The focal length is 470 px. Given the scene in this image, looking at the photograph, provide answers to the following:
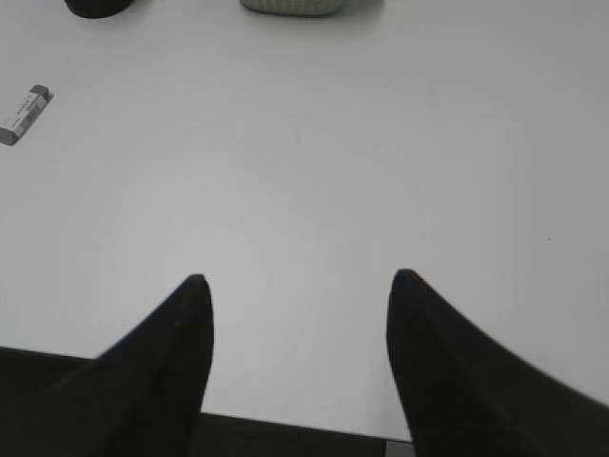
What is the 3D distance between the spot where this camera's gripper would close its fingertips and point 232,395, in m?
0.223

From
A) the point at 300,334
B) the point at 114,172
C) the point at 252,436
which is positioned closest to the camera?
the point at 252,436

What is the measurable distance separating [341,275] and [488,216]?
130mm

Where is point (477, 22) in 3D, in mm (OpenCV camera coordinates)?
(176, -194, 484)

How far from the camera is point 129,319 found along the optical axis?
0.343 metres

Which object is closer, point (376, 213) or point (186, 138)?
point (376, 213)

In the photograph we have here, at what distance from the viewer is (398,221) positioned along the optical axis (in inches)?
14.81

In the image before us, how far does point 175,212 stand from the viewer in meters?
0.385

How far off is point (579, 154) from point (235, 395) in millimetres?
341

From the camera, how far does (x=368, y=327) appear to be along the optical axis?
1.101ft

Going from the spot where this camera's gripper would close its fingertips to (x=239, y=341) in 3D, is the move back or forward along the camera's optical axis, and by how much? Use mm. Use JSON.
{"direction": "forward", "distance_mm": 212}

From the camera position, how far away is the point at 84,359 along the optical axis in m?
0.332

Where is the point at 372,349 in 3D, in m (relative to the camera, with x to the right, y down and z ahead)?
(0.046, 0.097, 0.328)

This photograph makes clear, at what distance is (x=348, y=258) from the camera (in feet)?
1.186

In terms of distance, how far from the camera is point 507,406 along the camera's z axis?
6.5 cm

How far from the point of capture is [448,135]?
1.367 ft

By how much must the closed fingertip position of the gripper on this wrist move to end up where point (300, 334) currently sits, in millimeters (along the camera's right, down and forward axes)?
(-3, 63, 213)

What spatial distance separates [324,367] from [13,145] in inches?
13.28

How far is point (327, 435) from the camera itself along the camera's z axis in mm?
306

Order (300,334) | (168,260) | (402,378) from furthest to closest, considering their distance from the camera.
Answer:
(168,260)
(300,334)
(402,378)

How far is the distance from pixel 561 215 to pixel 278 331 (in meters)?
0.242

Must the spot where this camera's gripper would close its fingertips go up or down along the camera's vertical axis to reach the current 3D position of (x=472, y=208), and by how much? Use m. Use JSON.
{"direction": "up", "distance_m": 0.027}

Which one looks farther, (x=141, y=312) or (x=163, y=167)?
(x=163, y=167)

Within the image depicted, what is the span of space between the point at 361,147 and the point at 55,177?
26.6 cm

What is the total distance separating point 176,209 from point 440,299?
31.6 centimetres

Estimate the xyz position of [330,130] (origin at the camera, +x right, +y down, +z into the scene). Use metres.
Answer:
(0.022, -0.073, 0.423)
